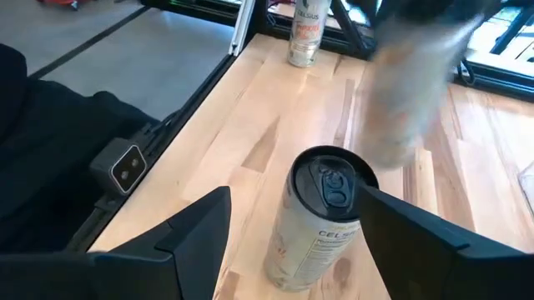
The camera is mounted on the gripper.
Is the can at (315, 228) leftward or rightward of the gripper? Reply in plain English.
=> To reach the can at (315, 228), the hand has to go right.
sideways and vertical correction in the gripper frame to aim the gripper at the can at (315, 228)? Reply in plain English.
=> The sideways and vertical offset from the gripper's axis to the can at (315, 228) is 1.4 centimetres right and 4.1 centimetres down.
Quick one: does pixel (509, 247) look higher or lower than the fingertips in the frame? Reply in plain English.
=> Pixel (509, 247) is lower in the frame.
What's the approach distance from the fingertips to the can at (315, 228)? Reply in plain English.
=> The approach-axis offset between the TCP and the can at (315, 228) is 3.4 centimetres.
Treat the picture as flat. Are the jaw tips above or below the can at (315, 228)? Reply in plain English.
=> The jaw tips appear above the can at (315, 228) in the picture.
